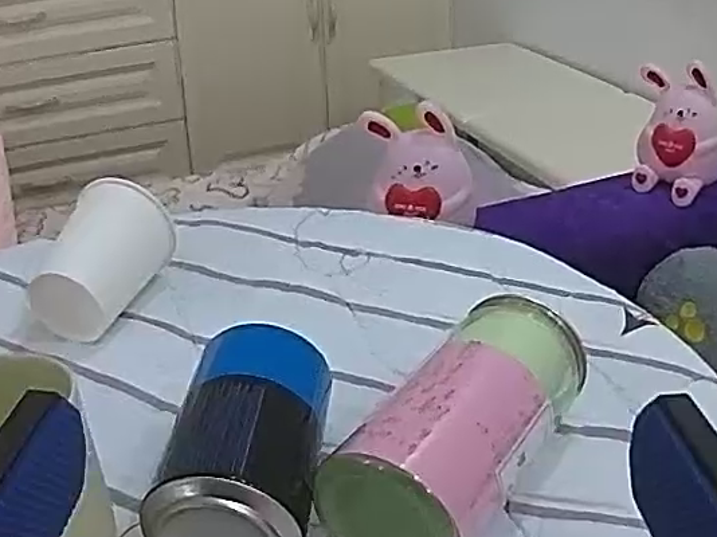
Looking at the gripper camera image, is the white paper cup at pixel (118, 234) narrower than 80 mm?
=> Yes.
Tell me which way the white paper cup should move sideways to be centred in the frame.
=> Right.
